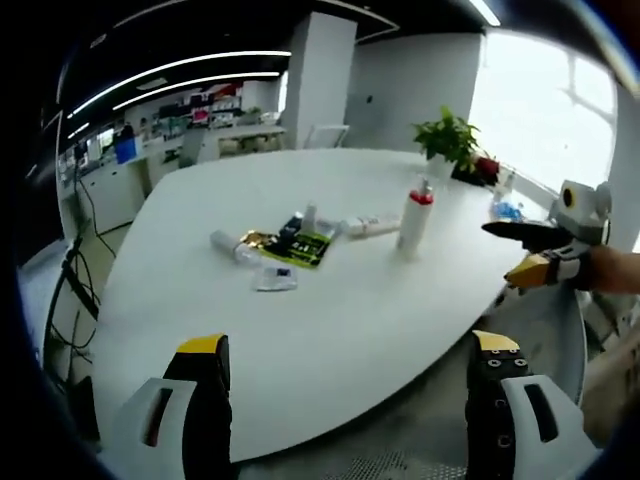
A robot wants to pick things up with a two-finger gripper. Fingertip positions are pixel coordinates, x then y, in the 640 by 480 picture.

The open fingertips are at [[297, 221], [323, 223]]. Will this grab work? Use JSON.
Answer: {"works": true}

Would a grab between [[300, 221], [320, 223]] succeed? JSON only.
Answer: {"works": true}

